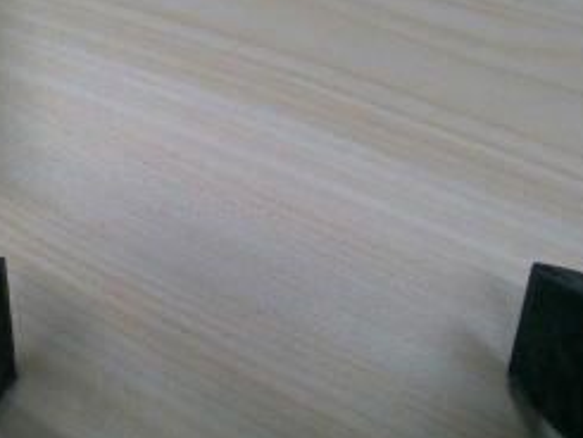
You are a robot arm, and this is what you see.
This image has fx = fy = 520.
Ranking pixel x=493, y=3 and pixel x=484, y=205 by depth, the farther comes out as pixel x=493, y=3.
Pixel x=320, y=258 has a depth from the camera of 10.7 centimetres.
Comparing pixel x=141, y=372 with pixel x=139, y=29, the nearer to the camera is pixel x=141, y=372.
